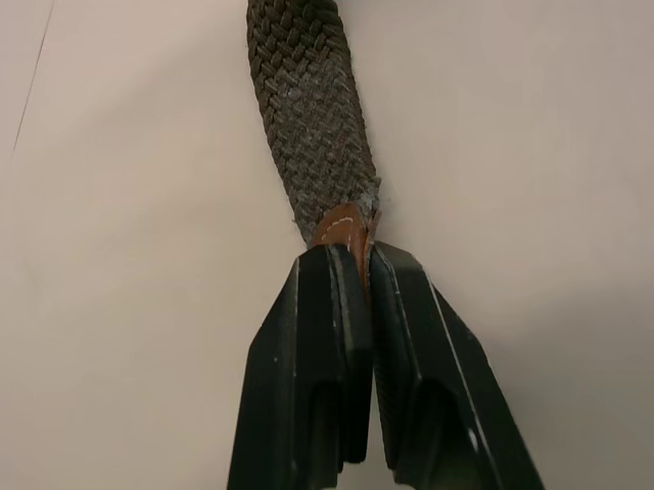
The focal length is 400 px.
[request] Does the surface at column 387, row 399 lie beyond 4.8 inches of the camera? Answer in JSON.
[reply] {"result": false}
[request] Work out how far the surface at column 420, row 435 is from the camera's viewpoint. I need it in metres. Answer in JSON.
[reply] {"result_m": 0.061}
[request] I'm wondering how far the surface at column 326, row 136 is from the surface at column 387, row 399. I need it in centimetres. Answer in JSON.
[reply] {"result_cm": 7.5}
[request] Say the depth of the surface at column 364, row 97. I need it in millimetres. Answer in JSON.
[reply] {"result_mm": 126}
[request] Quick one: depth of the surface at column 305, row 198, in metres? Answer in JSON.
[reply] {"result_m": 0.118}
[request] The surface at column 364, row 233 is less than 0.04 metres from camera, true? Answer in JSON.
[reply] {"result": false}
